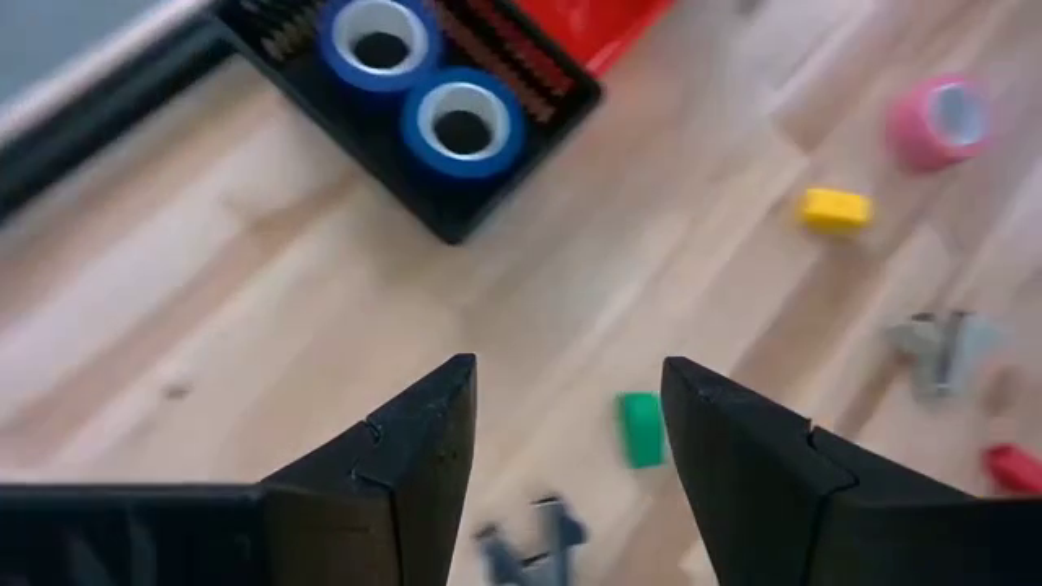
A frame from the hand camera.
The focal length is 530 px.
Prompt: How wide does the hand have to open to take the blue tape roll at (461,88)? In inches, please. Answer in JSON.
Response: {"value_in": 2.5}

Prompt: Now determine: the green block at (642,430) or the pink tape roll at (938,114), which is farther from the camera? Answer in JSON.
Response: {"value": "pink tape roll"}

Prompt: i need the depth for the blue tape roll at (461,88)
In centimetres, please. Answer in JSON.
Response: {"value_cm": 27.6}

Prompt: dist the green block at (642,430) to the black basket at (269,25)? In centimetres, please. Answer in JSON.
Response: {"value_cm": 27.8}

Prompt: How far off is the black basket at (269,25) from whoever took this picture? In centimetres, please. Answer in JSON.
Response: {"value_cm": 25.9}

